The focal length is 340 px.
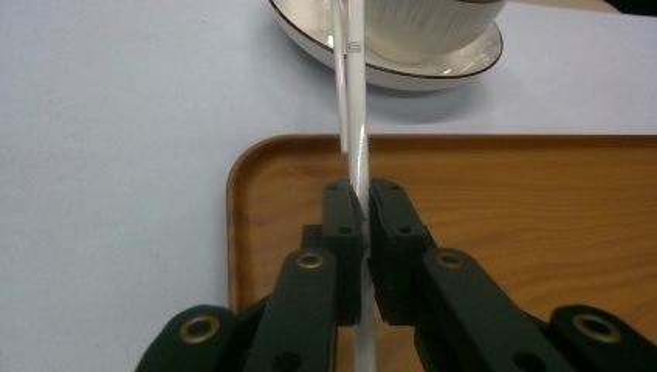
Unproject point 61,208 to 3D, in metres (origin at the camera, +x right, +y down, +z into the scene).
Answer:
(-0.111, 0.010, 0.138)

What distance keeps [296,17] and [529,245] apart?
22.0 centimetres

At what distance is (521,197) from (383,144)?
3.43 inches

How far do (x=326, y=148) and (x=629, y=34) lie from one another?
45.0cm

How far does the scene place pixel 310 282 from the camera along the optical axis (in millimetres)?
61

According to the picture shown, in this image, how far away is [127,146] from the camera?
16.3 centimetres

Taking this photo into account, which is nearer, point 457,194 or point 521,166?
point 457,194

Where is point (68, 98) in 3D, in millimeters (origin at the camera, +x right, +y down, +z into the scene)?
(-134, -45, 173)

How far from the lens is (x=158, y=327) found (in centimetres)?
12.2

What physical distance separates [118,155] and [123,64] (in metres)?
0.072

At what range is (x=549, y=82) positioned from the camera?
29.1 centimetres

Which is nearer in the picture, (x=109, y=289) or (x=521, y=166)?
(x=109, y=289)

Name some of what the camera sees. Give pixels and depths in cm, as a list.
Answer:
- white chopstick [357, 117]: 10.2 cm

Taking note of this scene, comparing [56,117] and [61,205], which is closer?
[61,205]

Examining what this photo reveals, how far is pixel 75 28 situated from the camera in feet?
0.675

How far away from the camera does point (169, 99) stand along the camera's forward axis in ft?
0.617

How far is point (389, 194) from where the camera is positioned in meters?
0.087

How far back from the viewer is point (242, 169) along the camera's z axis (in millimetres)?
157
